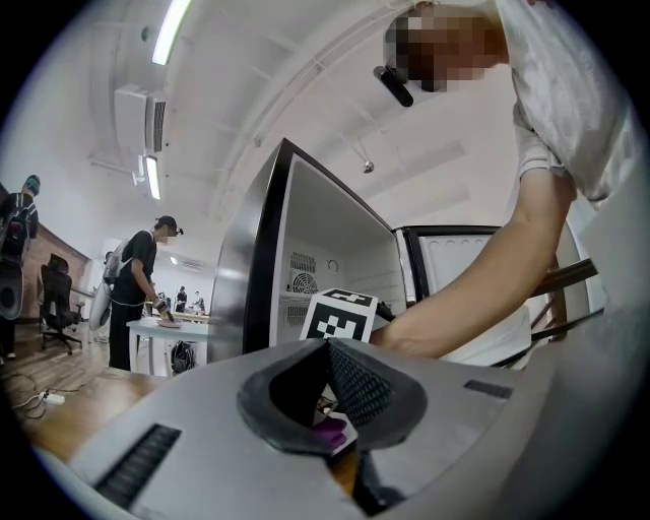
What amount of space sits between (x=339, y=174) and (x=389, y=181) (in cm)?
110.9

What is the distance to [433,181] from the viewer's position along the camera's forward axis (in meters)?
2.785

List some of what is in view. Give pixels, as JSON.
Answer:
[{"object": "person", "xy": [132, 289]}, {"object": "purple cloth", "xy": [331, 432]}]

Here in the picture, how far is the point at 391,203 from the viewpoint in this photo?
137.40 inches

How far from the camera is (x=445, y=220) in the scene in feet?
11.211

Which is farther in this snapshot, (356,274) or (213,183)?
(213,183)

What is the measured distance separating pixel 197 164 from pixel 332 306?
3.929 metres

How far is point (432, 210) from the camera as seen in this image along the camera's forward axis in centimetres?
349.7

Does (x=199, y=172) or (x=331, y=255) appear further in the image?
(x=199, y=172)

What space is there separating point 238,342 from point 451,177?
4239 mm

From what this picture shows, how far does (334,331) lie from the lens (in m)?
0.139

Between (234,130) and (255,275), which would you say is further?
(234,130)

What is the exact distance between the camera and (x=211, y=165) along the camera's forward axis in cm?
238.9

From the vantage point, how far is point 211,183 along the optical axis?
280.6 cm

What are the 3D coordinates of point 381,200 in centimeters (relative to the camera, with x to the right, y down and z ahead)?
(133.7, -141.9, 345.1)

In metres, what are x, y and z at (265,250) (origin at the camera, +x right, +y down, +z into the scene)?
(-0.057, -0.008, 0.139)

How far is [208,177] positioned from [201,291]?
10.261 ft

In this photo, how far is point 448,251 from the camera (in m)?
0.400
